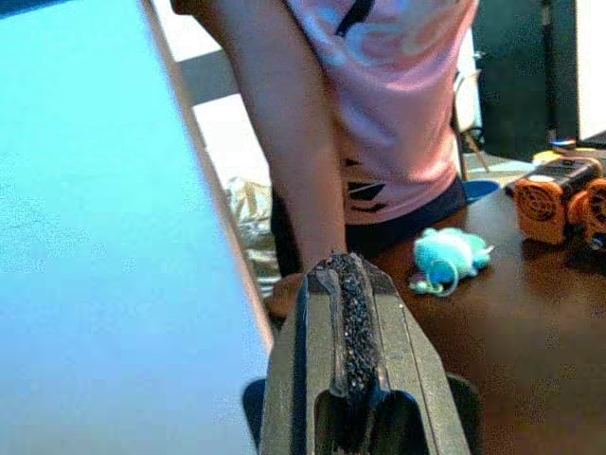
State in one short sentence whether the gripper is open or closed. The gripper looks closed, with its jaws together.
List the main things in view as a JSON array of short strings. ["person in a pink shirt", "gripper", "dark brown tabletop", "light blue toy-like object", "orange and black device", "large pale blue panel"]
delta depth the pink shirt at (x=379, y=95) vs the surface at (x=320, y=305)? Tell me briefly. Around 386 mm, I think.
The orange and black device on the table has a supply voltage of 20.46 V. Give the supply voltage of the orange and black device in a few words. 20.46 V
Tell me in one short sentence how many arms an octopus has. An octopus has eight arms.
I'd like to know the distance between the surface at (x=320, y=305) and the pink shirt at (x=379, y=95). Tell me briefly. Close to 432 mm.
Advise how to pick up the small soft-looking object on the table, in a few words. Grip its body gently
